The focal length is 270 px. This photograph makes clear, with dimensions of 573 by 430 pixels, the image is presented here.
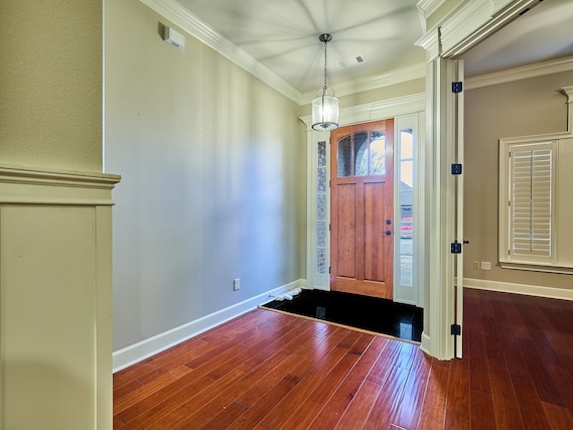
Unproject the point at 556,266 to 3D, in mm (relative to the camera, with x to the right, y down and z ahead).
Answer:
(3490, 663, 3344)

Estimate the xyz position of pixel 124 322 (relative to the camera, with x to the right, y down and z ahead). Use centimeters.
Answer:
(-122, 81, 207)

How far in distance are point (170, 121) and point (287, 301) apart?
2488 mm

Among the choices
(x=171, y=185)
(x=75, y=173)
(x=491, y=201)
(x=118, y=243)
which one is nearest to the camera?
(x=75, y=173)

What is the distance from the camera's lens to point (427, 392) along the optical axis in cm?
171

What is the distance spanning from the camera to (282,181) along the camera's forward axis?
3.80 m

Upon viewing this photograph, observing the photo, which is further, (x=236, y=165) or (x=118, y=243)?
(x=236, y=165)

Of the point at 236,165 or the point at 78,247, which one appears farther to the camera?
the point at 236,165

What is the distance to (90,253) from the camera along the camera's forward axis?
2.80ft

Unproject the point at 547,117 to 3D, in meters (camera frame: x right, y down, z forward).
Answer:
(3.43, -1.28, 3.40)

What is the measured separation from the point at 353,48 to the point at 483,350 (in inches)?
126

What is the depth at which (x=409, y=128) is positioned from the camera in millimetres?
3395

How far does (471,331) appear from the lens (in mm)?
2539

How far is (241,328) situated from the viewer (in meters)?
2.73

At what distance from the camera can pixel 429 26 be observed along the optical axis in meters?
2.16

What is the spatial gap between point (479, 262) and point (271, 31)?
4.05 metres

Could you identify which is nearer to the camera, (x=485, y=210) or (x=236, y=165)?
(x=236, y=165)

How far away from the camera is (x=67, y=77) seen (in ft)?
2.67

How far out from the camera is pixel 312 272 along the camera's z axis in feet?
13.5

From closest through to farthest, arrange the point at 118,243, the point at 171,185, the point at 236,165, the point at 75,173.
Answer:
the point at 75,173
the point at 118,243
the point at 171,185
the point at 236,165

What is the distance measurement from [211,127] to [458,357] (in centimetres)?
300

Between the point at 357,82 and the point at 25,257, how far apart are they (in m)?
3.91

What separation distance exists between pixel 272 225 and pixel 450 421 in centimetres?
263
